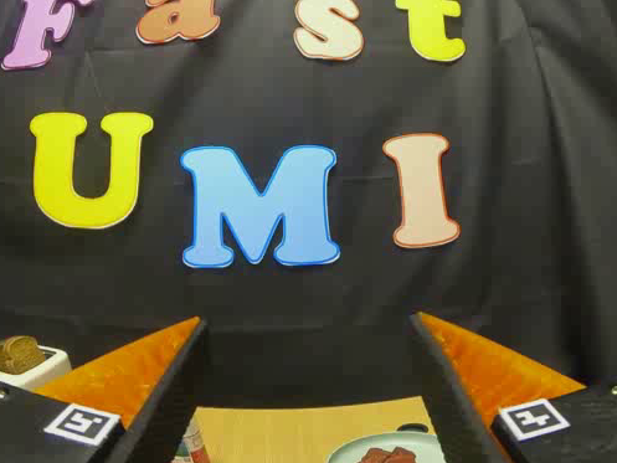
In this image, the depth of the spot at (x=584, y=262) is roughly 75.5 centimetres.
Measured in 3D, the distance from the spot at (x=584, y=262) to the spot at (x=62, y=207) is 120.8 centimetres.
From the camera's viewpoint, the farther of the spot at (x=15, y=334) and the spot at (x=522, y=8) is the spot at (x=522, y=8).
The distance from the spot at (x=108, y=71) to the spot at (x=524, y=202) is 109.5 centimetres.
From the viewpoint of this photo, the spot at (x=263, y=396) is 87.1 centimetres away.
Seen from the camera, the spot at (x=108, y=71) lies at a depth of 82.9 centimetres.
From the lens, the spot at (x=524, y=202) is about 87.4 centimetres away.
